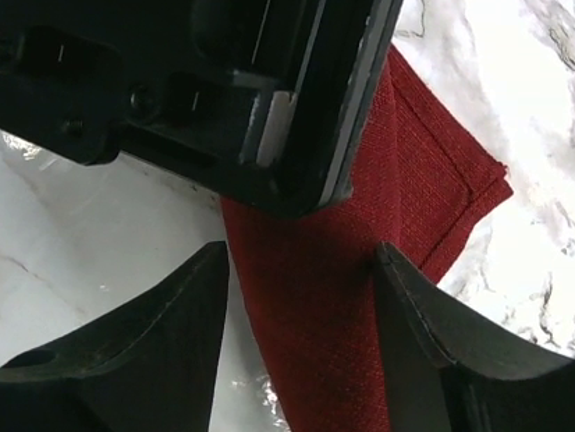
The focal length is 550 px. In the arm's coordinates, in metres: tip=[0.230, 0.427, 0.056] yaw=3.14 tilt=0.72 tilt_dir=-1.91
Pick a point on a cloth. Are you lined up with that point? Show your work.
Cloth: pixel (426, 181)
Going straight down, the gripper lands at: (295, 251)
Error right in the image ≈ 0.055 m
Error up in the image ≈ 0.011 m
Image right, in the arm's axes = (cos(yaw), sin(yaw)) = (cos(3.14), sin(3.14)) = (-1.000, 0.002)
Image up, in the arm's axes = (-sin(yaw), cos(yaw)) = (-0.002, -1.000)
Move = error right × image right + error up × image up = 0.055 × (-1.000, 0.002) + 0.011 × (-0.002, -1.000) = (-0.055, -0.011) m
Target = tip + move = (0.230, 0.427) + (-0.055, -0.011) = (0.175, 0.416) m
Distance to move = √((-0.055)² + (-0.011)²) = 0.056 m
Lined up (within 0.02 m)? 0.056 ≥ 0.02, so no
